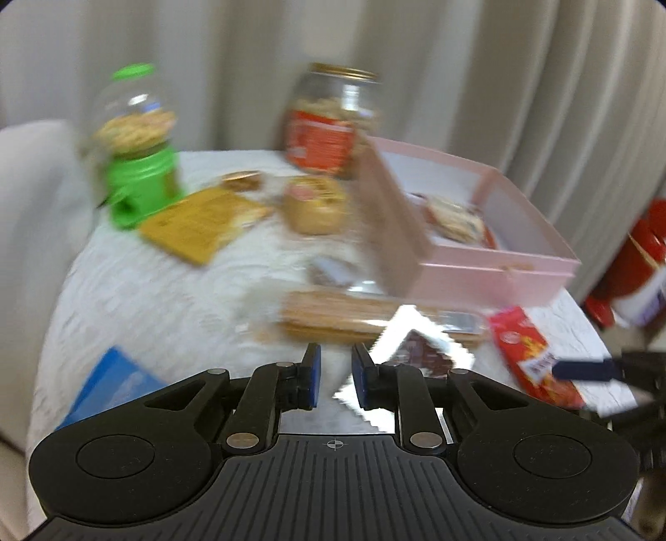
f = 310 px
I want to know how far the long biscuit pack at (354, 316) is from the camera. No need to be exact.
Answer:
The camera sees the long biscuit pack at (354, 316) at a depth of 193 millimetres.
I'm trying to figure out how much farther back the peanut jar at (328, 121) is than the round pastry at (316, 204). Any idea? No need to be exact.
Answer:
Measured from the camera, the peanut jar at (328, 121) sits behind the round pastry at (316, 204) by 65 millimetres.
Let me know the depth of the blue packet at (112, 387). No need to be exact.
Answer:
The picture puts the blue packet at (112, 387) at a depth of 138 millimetres.
For the log: distance between the blue packet at (112, 387) and the peanut jar at (328, 121)? No need to be exact.
Answer:
Between the blue packet at (112, 387) and the peanut jar at (328, 121), the distance is 337 millimetres.
Camera distance of the brown snack at (416, 354)? No need to be exact.
Answer:
The picture puts the brown snack at (416, 354) at a depth of 183 millimetres.
So how far away from us is the yellow packet at (200, 224) in this picture? No need to be exact.
Answer:
Measured from the camera, the yellow packet at (200, 224) is 234 millimetres away.
